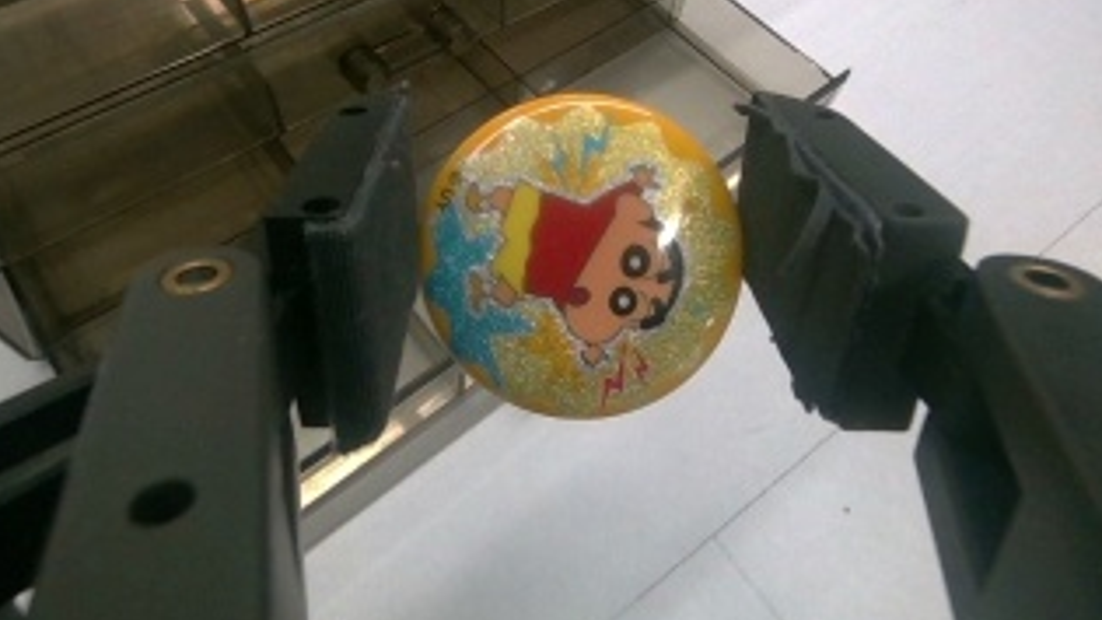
Tell me the distance from the viewpoint to the round yellow badge seen at 582,218. Reply in plain English. Somewhere near 10.3 cm.
The round yellow badge seen at 582,218: how wide? Reply in plain English. Close to 4.5 cm.
